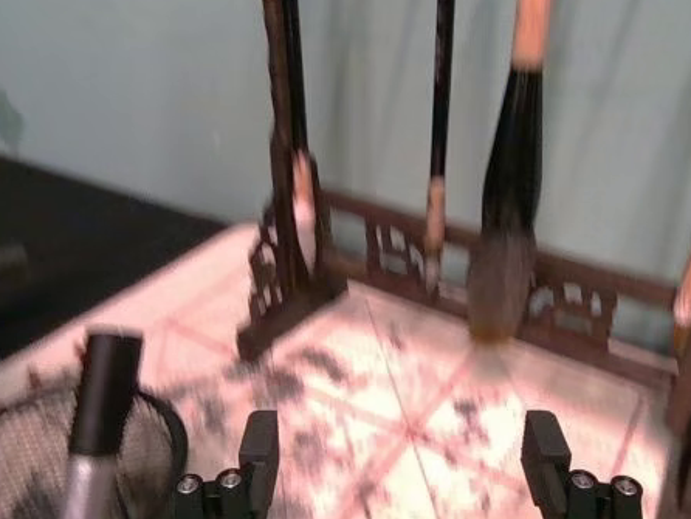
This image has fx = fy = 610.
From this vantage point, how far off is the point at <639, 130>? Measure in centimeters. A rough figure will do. 34 cm
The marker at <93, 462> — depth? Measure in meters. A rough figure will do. 0.22 m
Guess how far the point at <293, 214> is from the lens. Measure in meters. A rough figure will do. 0.36 m
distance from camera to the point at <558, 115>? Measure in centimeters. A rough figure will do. 36 cm
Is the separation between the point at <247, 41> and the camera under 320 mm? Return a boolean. false
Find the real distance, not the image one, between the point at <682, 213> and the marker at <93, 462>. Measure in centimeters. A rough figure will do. 33 cm
